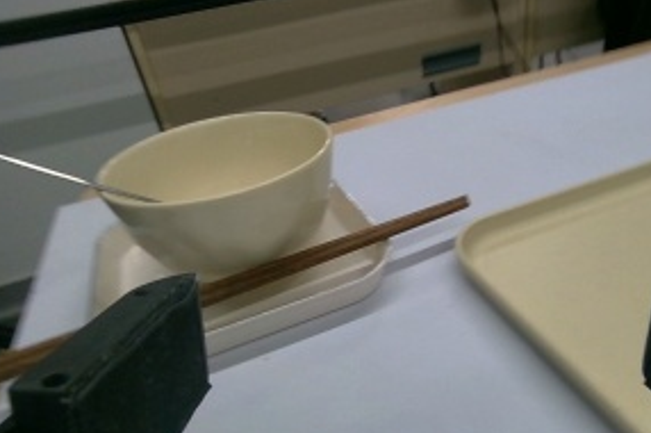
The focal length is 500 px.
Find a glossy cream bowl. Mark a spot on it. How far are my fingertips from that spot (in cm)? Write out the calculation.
Where the fingertips would meet: pixel (416, 297), depth ~ 11.4 cm
Glossy cream bowl: pixel (233, 169), depth ~ 31.3 cm
Ahead = object depth - fingertip depth = 31.3 - 11.4 = 19.9 cm
Right of the fingertips ~ -9.9 cm
Down from the fingertips ~ -6.7 cm
Distance = sqrt(ahead**2 + right**2 + down**2) = sqrt(19.9**2 + (-9.9)**2 + (-6.7)**2) = 23.2 cm
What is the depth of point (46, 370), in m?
0.063
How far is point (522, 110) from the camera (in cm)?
44.6
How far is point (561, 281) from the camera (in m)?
0.241
